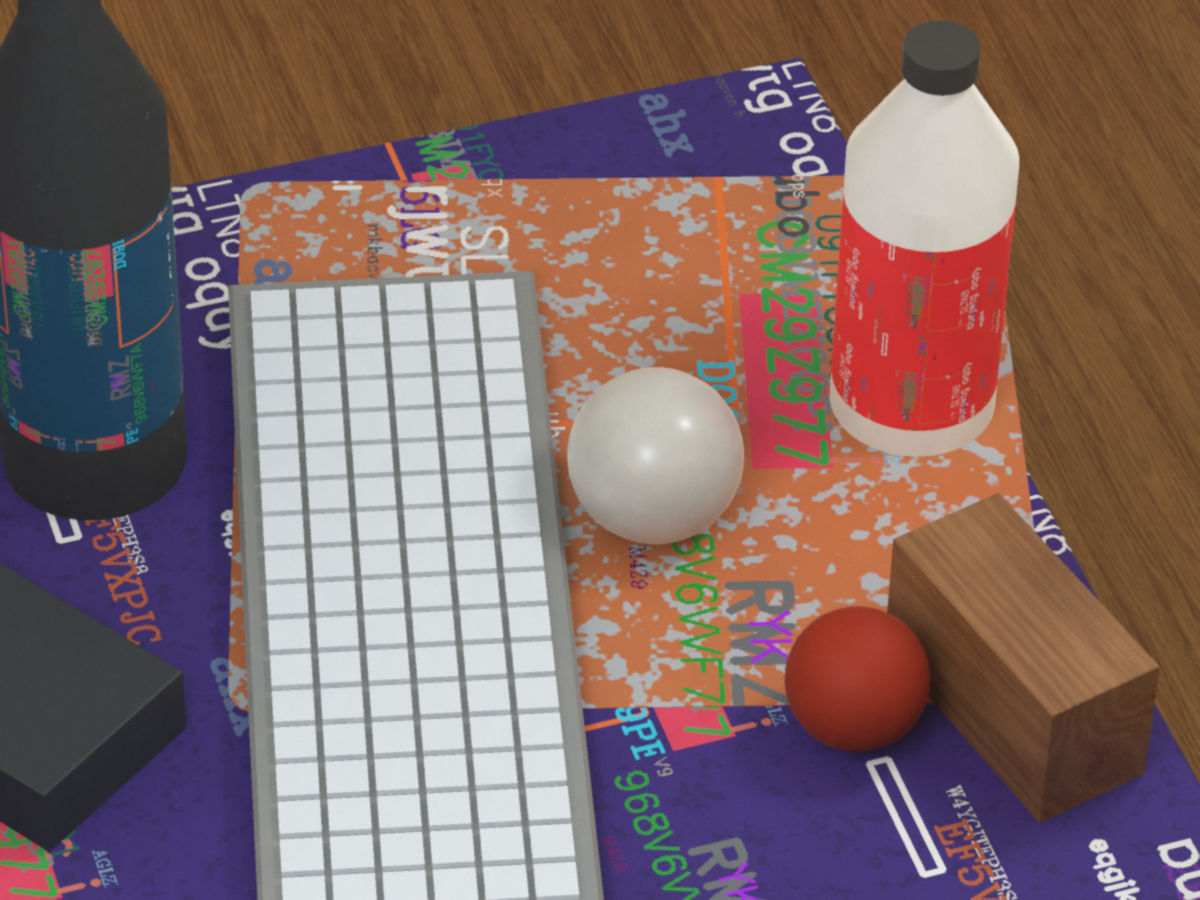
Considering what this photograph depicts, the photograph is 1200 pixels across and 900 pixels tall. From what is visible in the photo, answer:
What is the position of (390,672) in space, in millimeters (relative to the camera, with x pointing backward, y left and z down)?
(-1960, 82, 87)

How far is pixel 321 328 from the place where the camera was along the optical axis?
2.097 m

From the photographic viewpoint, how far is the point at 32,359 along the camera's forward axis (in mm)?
1981

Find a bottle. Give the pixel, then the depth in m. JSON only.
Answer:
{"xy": [924, 255], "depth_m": 1.993}

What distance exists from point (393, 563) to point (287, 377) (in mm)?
116

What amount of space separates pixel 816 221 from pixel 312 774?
1.293ft

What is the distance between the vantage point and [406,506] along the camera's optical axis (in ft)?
6.648

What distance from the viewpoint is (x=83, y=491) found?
79.85 inches

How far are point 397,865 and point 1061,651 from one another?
0.266m

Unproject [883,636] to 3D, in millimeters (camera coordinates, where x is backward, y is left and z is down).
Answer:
(-1926, -109, 72)

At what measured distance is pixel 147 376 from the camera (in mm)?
1997

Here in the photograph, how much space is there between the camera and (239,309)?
210.9 centimetres

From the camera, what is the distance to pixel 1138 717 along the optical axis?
192.2cm

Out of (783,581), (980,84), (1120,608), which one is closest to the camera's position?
(783,581)

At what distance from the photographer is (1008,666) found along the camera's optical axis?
1906 mm

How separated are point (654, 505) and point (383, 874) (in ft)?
0.659

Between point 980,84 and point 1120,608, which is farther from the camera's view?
point 980,84

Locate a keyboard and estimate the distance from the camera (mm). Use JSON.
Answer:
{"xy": [406, 595], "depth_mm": 1994}

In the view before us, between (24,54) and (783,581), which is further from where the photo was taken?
(783,581)
